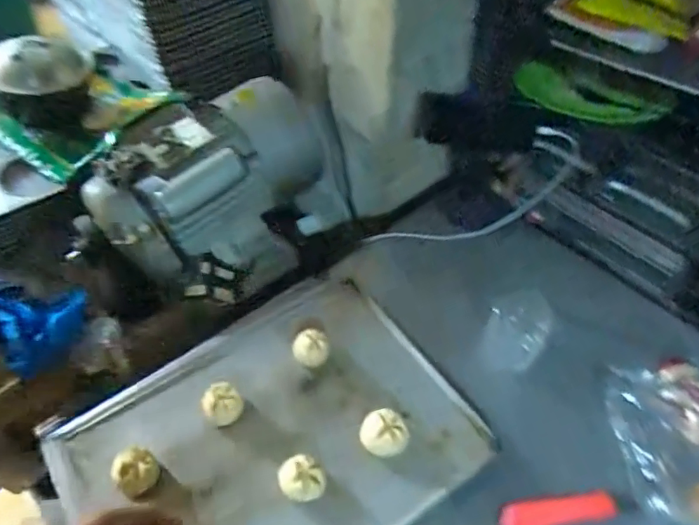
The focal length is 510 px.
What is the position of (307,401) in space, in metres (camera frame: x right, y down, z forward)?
(-0.057, 0.186, 0.679)

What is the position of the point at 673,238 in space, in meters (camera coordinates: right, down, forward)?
(0.532, -0.040, 0.832)

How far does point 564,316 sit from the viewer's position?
0.93 m

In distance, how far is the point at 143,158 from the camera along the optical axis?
0.75 m

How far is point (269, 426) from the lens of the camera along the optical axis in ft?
2.13

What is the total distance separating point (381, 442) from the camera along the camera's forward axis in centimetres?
59.7

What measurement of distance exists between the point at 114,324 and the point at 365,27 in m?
0.67

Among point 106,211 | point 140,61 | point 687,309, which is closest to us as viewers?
point 106,211

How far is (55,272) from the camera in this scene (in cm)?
79.8

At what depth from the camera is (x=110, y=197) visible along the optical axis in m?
0.76

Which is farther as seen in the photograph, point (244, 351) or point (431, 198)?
point (431, 198)

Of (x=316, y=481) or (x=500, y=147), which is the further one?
(x=500, y=147)

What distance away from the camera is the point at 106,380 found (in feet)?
2.43

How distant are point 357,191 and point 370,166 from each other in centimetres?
6.4

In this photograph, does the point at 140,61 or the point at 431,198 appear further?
the point at 140,61

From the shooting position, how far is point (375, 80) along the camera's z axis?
3.616 feet

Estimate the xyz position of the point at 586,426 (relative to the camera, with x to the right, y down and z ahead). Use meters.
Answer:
(0.327, 0.226, 0.700)

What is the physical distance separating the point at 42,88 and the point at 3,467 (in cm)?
62.2

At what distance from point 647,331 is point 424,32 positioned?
65.3cm

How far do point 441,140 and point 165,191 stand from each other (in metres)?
0.49

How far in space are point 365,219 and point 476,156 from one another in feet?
0.86

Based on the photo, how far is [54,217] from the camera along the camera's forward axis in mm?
793

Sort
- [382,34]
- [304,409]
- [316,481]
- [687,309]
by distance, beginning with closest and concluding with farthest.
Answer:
1. [316,481]
2. [304,409]
3. [687,309]
4. [382,34]
